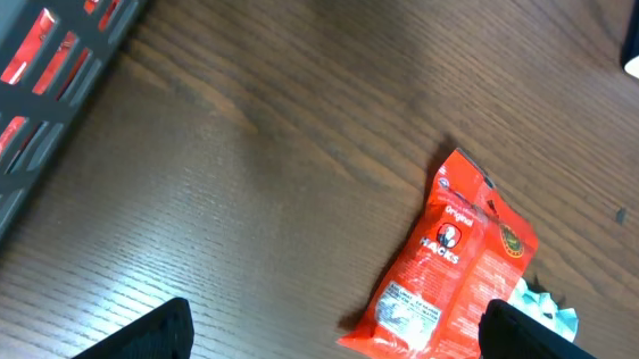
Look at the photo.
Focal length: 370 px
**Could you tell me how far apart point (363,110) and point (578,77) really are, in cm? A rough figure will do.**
21 cm.

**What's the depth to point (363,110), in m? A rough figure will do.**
0.27 m.

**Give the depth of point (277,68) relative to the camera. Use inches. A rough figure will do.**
10 in.

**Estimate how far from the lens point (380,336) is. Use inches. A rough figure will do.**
10 in.

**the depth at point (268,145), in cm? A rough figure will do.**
26 cm.

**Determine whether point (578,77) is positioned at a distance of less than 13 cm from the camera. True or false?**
False.

